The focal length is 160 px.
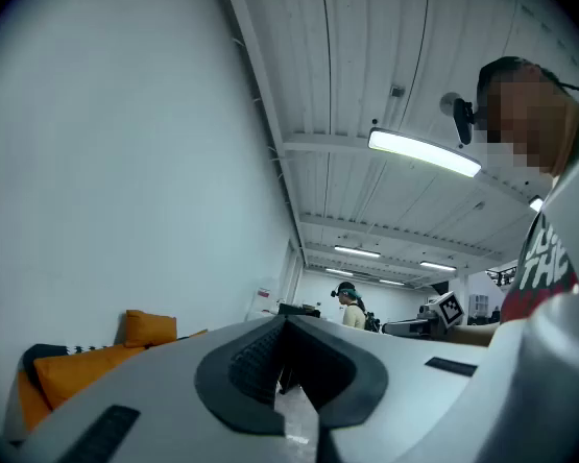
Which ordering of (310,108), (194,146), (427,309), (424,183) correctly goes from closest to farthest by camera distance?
1. (427,309)
2. (194,146)
3. (310,108)
4. (424,183)

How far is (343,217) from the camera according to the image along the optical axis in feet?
9.804

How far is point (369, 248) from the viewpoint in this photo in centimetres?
353.8

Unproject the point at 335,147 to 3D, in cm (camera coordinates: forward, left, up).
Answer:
(152.6, -48.2, 88.7)

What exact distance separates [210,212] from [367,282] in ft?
14.091

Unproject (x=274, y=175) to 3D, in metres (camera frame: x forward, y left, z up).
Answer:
(2.052, 0.194, 0.752)

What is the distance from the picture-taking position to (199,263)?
3.186 ft

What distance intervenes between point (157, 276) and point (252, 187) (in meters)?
1.183

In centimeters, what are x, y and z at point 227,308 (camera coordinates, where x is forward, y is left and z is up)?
(129.3, 56.3, -70.0)

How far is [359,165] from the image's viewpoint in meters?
1.850

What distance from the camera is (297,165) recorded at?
2.148 meters

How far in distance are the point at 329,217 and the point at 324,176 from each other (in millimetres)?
1086

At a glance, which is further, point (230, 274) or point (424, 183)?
point (424, 183)

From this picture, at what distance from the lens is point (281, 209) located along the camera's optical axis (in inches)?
94.29

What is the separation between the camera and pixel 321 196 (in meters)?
2.624

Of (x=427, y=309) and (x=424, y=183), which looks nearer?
(x=427, y=309)

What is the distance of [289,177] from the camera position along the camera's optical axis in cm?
207.1

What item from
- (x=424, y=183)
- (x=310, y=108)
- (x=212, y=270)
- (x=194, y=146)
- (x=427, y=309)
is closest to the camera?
(x=427, y=309)

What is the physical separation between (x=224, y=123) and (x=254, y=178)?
2.055ft

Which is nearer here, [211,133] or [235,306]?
[211,133]

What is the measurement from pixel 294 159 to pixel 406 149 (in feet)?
4.335

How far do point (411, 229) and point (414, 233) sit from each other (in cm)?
14.1

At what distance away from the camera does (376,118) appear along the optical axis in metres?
1.264
